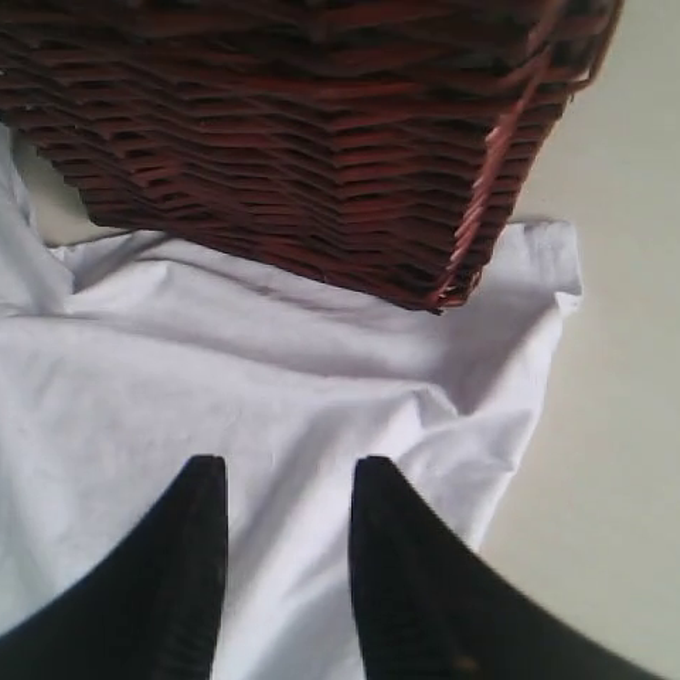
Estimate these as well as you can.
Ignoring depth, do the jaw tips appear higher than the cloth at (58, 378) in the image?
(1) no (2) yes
(1) no
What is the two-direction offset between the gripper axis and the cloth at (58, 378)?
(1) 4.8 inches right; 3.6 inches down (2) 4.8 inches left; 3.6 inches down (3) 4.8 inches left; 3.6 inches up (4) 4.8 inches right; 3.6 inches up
(2) 4.8 inches left; 3.6 inches down
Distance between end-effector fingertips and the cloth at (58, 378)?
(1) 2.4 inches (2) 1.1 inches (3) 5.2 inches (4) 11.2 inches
(4) 11.2 inches
